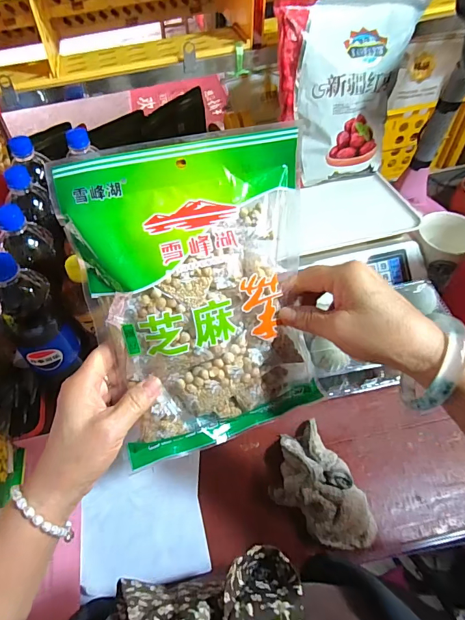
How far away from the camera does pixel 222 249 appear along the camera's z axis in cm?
29.0

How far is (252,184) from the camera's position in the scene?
30.5 cm

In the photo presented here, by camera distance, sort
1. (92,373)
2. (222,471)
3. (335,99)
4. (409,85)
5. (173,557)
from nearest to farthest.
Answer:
(92,373) → (173,557) → (222,471) → (335,99) → (409,85)

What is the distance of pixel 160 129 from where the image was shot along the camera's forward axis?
0.742 m

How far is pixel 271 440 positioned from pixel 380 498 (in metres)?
0.132

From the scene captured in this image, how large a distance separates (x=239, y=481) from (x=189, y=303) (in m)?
0.291

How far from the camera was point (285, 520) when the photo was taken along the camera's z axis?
463 mm

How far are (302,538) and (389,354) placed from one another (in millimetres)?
283

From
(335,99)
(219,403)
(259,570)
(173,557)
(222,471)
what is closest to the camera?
(259,570)

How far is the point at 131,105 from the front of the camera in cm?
233.5

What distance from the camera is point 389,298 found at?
0.280 metres

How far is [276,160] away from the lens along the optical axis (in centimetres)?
30.3

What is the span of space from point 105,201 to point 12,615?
28.2 cm

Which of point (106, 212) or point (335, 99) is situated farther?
point (335, 99)

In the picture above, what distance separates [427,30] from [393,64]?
0.507 feet

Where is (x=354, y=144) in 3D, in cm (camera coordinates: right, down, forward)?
(17.7, -24.8, 59.8)

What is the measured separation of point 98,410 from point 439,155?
32.71 inches

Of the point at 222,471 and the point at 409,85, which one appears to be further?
the point at 409,85

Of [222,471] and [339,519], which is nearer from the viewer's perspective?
[339,519]

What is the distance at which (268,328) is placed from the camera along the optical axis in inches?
12.58

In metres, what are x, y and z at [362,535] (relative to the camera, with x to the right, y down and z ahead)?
(0.133, 0.235, 0.443)

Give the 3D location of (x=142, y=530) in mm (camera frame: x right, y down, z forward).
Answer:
(-104, 248, 448)

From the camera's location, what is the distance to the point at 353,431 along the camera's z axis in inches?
20.60
